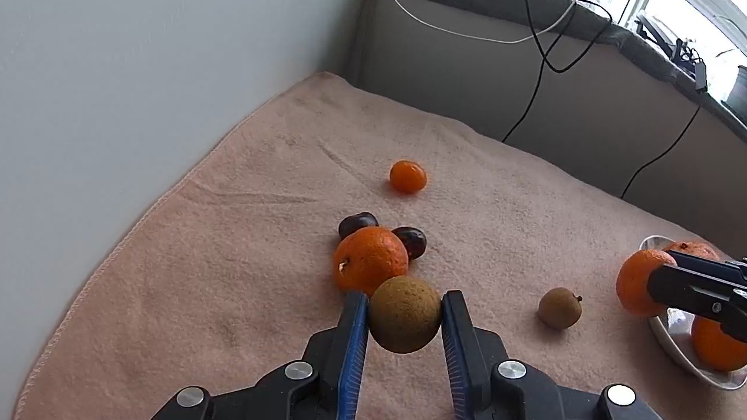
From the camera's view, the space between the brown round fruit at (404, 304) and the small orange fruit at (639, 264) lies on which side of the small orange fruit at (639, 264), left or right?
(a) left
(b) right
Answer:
a
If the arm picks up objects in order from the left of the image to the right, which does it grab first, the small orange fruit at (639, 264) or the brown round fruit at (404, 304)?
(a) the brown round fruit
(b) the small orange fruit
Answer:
a
